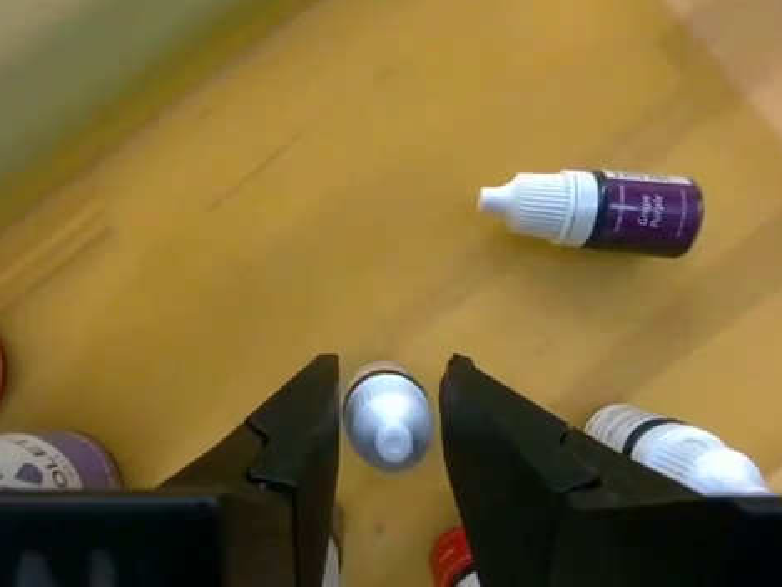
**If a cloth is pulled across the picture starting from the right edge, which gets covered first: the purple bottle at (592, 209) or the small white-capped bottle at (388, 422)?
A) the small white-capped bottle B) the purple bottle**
B)

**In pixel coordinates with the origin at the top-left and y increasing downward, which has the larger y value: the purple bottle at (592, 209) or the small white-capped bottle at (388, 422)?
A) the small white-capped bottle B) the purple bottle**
A)

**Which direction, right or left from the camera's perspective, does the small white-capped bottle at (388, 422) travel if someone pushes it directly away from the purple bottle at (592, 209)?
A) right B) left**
B)

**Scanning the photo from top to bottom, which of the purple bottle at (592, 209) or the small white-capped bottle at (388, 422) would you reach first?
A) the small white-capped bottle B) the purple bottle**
B)

